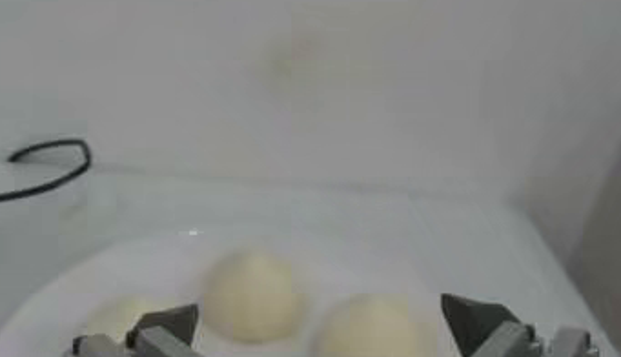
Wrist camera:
### I want to know how far the surface at (292, 10) is from the camera.
A: 30.3 centimetres
B: 59.9 centimetres
C: 42.6 centimetres
B

### Any idea how far the surface at (62, 66) is from the surface at (111, 53)?
A: 1.2 centimetres
B: 3.3 centimetres
C: 2.0 centimetres
D: 5.6 centimetres
D

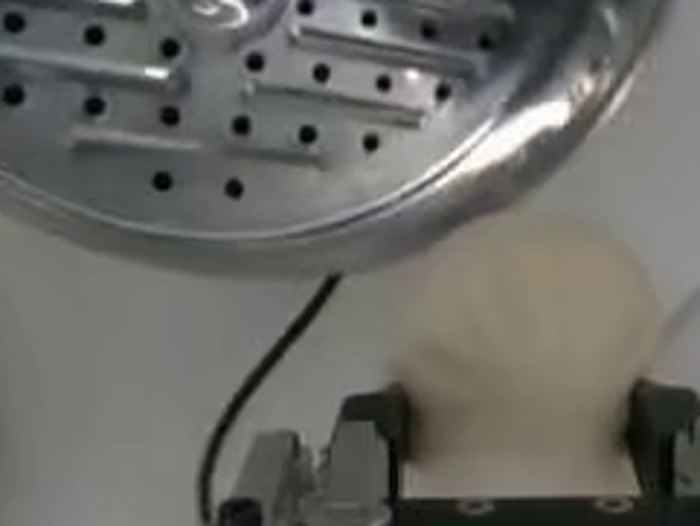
### I want to know how far the surface at (637, 7) is from the camera.
A: 59.2 centimetres
B: 31.7 centimetres
C: 110.6 centimetres
B

### Any idea how far the surface at (248, 419) is from the surface at (457, 108)?
A: 8.8 centimetres
B: 21.8 centimetres
C: 13.9 centimetres
D: 34.4 centimetres
B

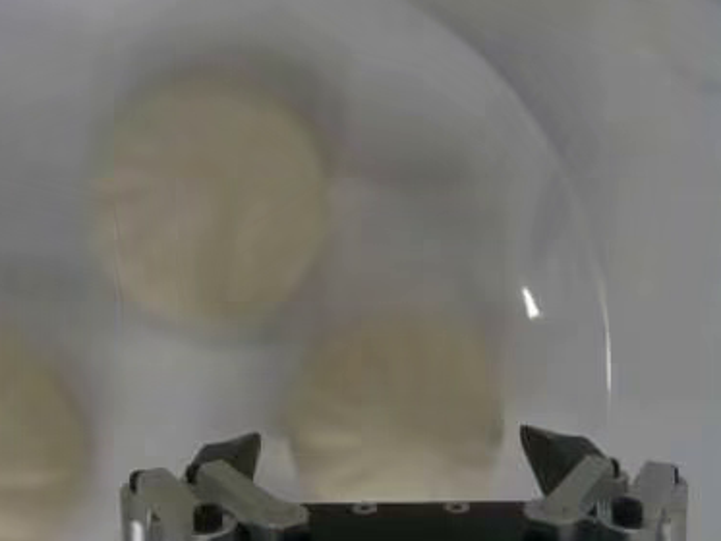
### I want to know how far the surface at (174, 312) is from the camera.
A: 22.0 centimetres
B: 11.2 centimetres
A

### Any idea how far the surface at (435, 470) is from the surface at (227, 412)?
A: 5.5 centimetres
B: 12.5 centimetres
C: 8.3 centimetres
C

